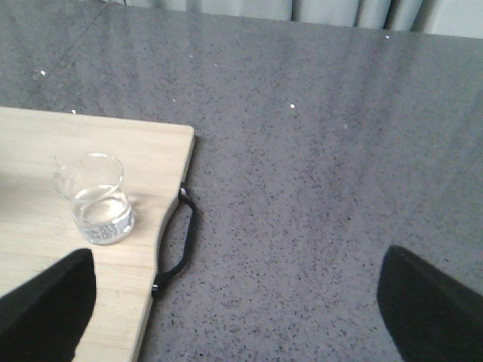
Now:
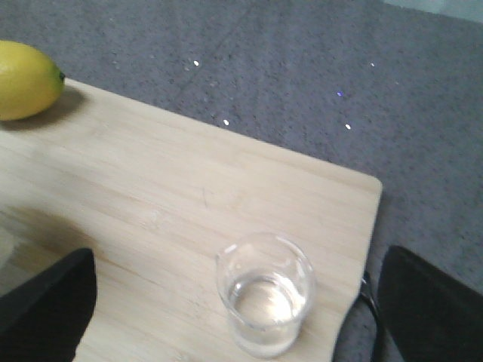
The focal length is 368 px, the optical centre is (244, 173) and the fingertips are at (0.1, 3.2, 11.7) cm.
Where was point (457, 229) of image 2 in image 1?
[249, 149]
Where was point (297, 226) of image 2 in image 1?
[132, 165]
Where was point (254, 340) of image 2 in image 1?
[99, 233]
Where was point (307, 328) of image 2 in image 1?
[142, 221]
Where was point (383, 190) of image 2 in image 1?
[198, 134]
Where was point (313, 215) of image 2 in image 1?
[143, 156]
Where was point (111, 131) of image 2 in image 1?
out of view
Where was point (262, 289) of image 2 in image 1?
[103, 203]
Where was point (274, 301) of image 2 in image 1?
[112, 208]
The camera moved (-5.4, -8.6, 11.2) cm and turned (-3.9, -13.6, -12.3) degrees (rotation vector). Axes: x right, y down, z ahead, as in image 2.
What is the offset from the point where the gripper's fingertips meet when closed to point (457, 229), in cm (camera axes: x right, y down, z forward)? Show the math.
In image 1: (249, 149)
Lens distortion: small
Without the rotation = (249, 149) rotated by (3.9, 13.6, 12.3) degrees = (346, 134)
Parallax in x = 346 − 457 = -111 px
Pixels from centre = 346 − 244 = 102 px
Depth = (focal length × move right − pixels from centre × move ahead) / parallax = (368 × (-5.4) − 102 × 11.2) / (-111) = (-1987.2 − 1142.4) / (-111) = -3129.6 / (-111) = 28.2 cm
Right of the camera ≈ 16.1 cm
Down from the camera ≈ 4.3 cm
Offset = (right, down, depth) − fingertips = (16.1, 4.3, 28.2) − (0.1, 3.2, 11.7) = (16.0, 1.1, 16.5) cm
Between the fingers? no
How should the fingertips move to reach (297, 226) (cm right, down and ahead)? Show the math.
In image 1: (132, 165)
Lens distortion: small
Without the rotation = (132, 165) rotated by (3.9, 13.6, 12.3) degrees = (228, 127)
Parallax in y = 127 − 226 = -99 px
Pixels from centre = 127 − 173 = -46 px
Depth = (focal length × move down − pixels from centre × move ahead) / parallax = (368 × (-8.6) − (-46) × 11.2) / (-99) = (-3164.8 − (-515.2)) / (-99) = -2649.6 / (-99) = 26.8 cm
Right of the camera = (x − centre x) × depth / focal length = (297 − 244) × 26.8 / 368 = 3.9 cm
Down from the camera = (y − centre y) × depth / focal length = (226 − 173) × 26.8 / 368 = 3.9 cm
Offset = (right, down, depth) − fingertips = (3.9, 3.9, 26.8) − (0.1, 3.2, 11.7) = (3.8, 0.7, 15.1) cm
Between the fingers? no
